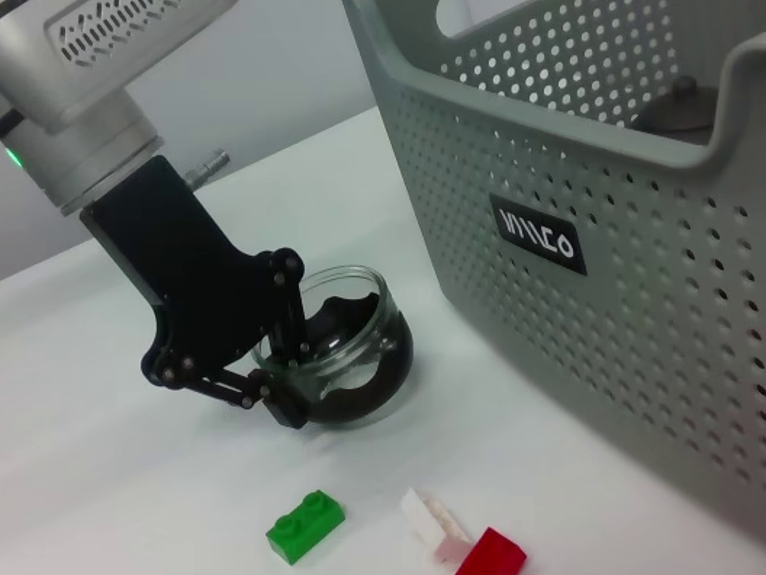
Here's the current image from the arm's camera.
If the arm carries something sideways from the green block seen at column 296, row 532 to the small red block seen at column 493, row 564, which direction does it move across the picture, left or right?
right
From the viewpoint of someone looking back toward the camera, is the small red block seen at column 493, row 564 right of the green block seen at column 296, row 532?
no
